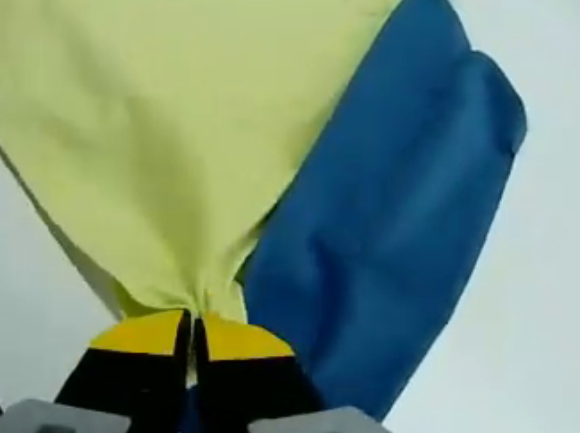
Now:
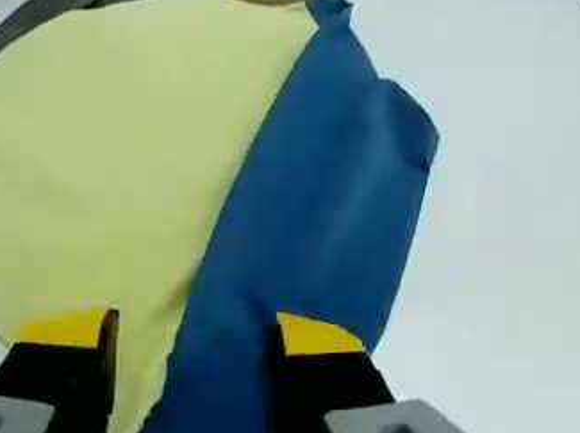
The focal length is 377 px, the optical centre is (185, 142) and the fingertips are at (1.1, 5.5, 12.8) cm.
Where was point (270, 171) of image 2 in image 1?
[361, 120]
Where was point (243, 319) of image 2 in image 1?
[312, 275]
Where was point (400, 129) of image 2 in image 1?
[493, 108]
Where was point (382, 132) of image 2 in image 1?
[476, 107]
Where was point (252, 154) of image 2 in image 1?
[346, 96]
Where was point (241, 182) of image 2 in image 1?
[334, 122]
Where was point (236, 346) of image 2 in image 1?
[303, 302]
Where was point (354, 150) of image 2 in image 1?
[446, 118]
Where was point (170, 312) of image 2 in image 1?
[248, 242]
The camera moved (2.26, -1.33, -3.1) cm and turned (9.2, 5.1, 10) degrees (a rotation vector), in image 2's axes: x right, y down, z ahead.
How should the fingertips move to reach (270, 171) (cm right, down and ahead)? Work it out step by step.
In image 1: (361, 120)
Lens distortion: too large to triangulate
Estimated depth ~ 21.1 cm
Right of the camera ~ 4.9 cm
Down from the camera ~ 1.7 cm
Offset = (right, down, depth) - fingertips = (4.9, 1.7, 21.1) - (1.1, 5.5, 12.8) = (3.8, -3.8, 8.3) cm
If I closed now, would that point be between the fingertips? no
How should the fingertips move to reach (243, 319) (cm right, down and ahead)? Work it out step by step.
In image 1: (312, 275)
Lens distortion: too large to triangulate
Estimated depth ~ 15.6 cm
Right of the camera ~ 2.6 cm
Down from the camera ~ 8.1 cm
Offset = (right, down, depth) - fingertips = (2.6, 8.1, 15.6) - (1.1, 5.5, 12.8) = (1.5, 2.6, 2.8) cm
If I closed now, would that point be between the fingertips? no
